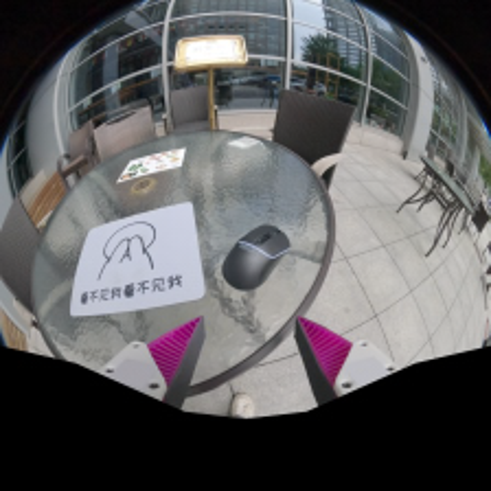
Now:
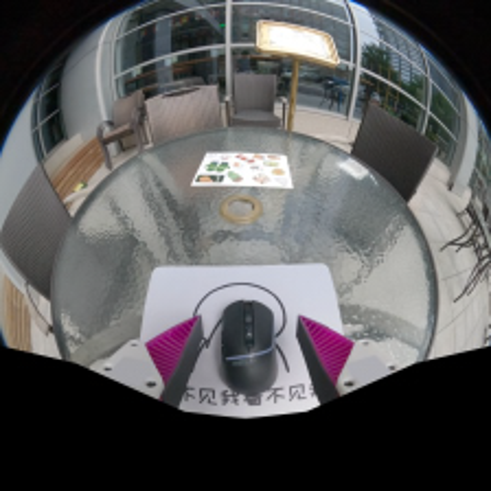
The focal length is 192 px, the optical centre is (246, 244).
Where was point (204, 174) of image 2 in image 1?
[126, 174]
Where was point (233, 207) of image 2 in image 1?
[136, 187]
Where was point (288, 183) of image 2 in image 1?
[179, 163]
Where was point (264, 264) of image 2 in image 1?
[149, 211]
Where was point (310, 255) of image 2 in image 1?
[181, 200]
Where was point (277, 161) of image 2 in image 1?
[177, 153]
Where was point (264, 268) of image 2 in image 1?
[148, 213]
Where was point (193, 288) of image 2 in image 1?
[107, 234]
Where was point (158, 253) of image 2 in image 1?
[93, 223]
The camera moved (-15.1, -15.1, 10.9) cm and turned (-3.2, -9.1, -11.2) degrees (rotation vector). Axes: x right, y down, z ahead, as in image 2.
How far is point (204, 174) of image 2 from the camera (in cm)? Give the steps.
Match in image 1: (126, 174)
Lens distortion: too large to triangulate
Estimated depth ≈ 41.6 cm
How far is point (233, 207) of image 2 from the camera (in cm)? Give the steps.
Match in image 1: (136, 187)
Lens distortion: too large to triangulate
Estimated depth ≈ 34.4 cm
